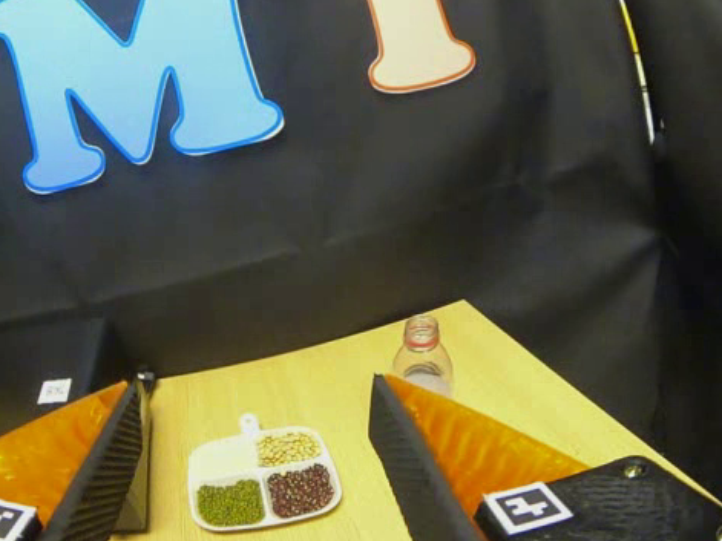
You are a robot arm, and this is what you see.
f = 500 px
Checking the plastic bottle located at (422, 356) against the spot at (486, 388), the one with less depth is the plastic bottle located at (422, 356).
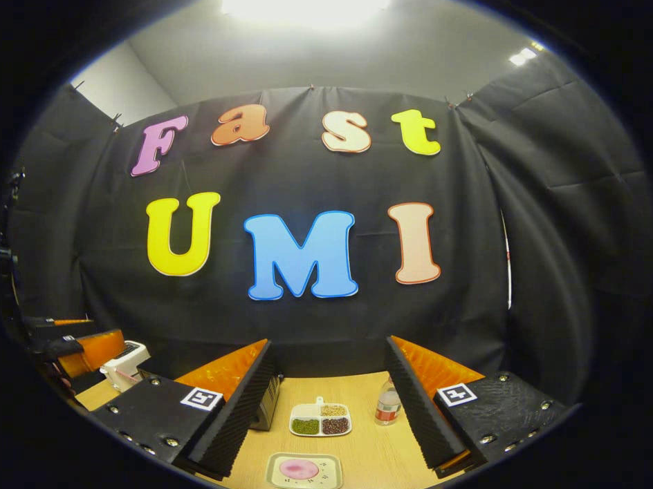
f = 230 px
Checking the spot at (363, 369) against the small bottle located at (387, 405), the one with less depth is the small bottle located at (387, 405).
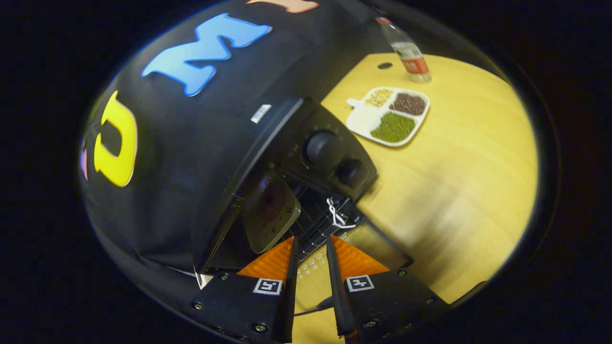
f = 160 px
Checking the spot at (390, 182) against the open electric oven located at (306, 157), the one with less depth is the open electric oven located at (306, 157).
